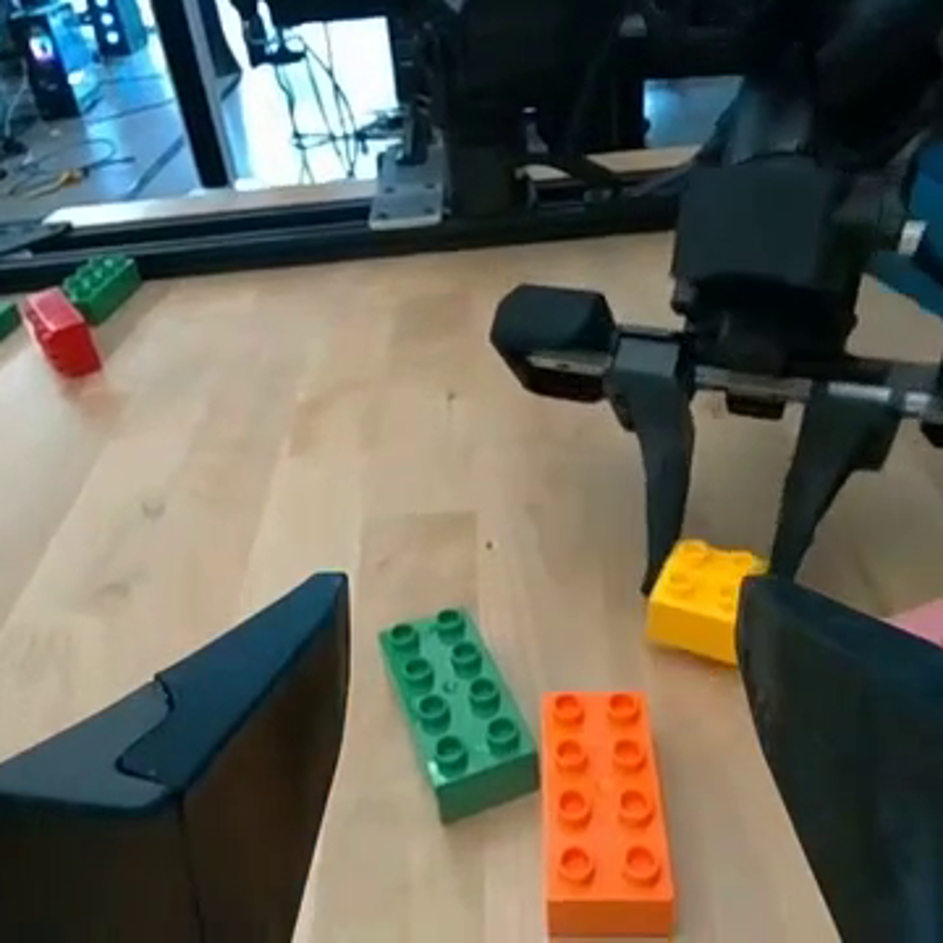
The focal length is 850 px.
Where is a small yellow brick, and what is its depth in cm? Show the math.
Location: (695, 593)
Endpoints: (686, 649), (717, 552)
Span in the image = √((717 - 686)² + (649 - 552)²) = 102 px
Real span ≈ 3.5 cm
Depth = focal length × real span / span in the image = 850 × 3.5 / 102 = 29.2 cm
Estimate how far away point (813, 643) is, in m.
0.086
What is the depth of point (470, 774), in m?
0.238
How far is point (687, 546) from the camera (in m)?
0.293
